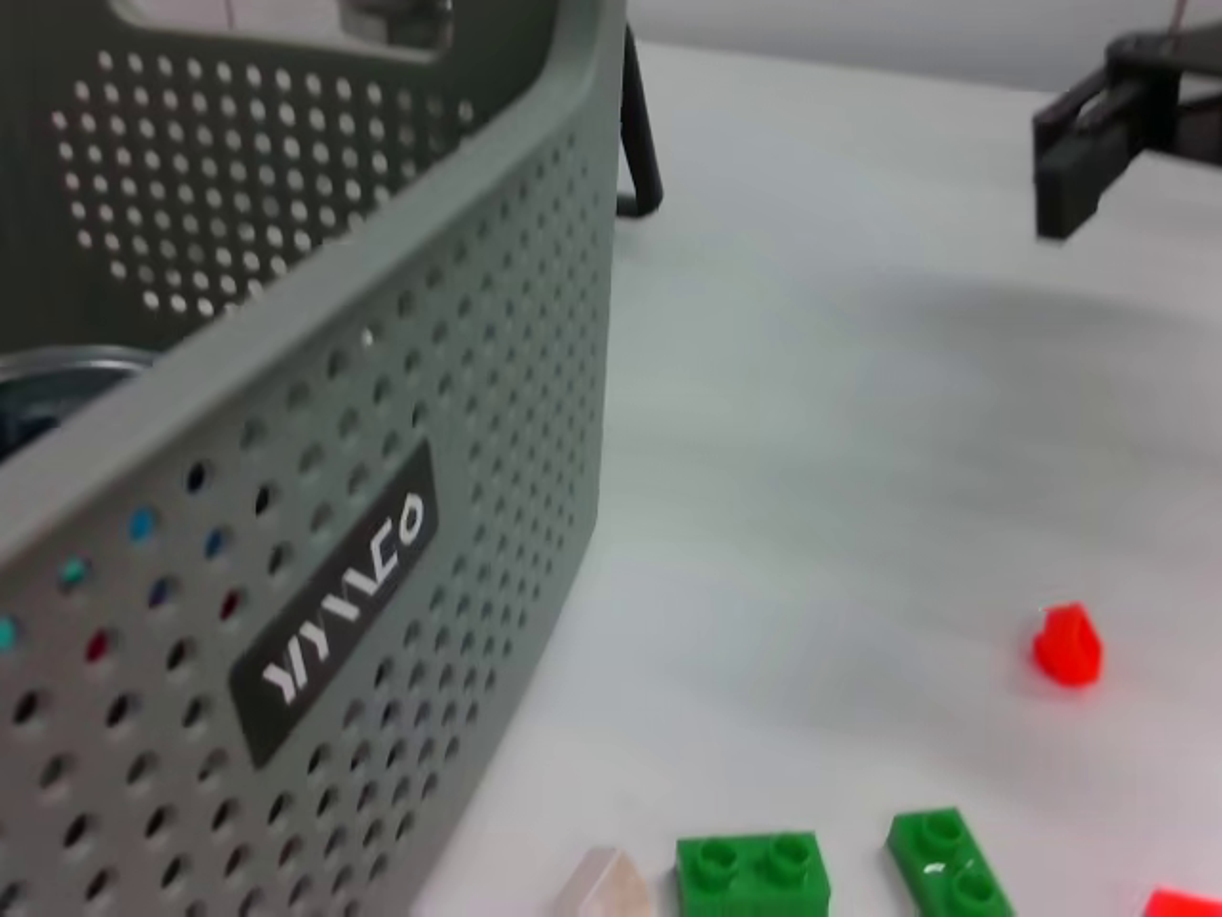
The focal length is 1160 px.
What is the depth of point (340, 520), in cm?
17.4
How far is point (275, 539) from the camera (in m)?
0.158
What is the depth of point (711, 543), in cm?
35.9
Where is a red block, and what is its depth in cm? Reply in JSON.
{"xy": [1066, 648], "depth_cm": 30.9}
